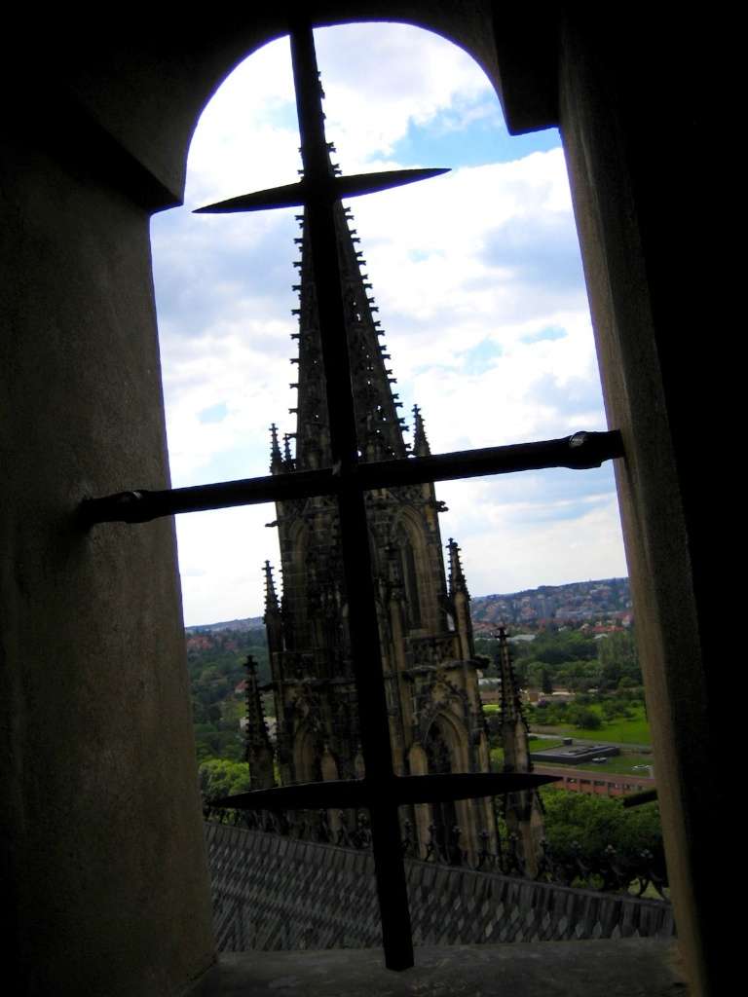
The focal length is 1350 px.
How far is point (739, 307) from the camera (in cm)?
129.2
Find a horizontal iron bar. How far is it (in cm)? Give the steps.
Pixel: (359, 478)
Edges: (80, 513), (622, 446)
Size in pixels = √((622 - 80)² + (513 - 446)²) = 546 px
Actual size ≈ 68.0 cm
Depth = focal length × actual size / size in pixels = 1350 × 68.0 / 546 = 168.1 cm
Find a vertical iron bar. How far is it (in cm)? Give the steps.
Pixel: (355, 501)
Edges: (298, 19), (403, 962)
Size in pixels = √((403 - 298)² + (962 - 19)²) = 949 px
Actual size ≈ 120.4 cm
Depth = focal length × actual size / size in pixels = 1350 × 120.4 / 949 = 171.3 cm
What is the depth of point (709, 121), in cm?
131.3
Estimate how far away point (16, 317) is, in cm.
159.3
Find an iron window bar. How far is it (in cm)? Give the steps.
Pixel: (352, 512)
Edges: (303, 24), (401, 966)
Size in pixels = √((401 - 303)² + (966 - 24)²) = 947 px
Actual size ≈ 119.6 cm
Depth = focal length × actual size / size in pixels = 1350 × 119.6 / 947 = 170.5 cm
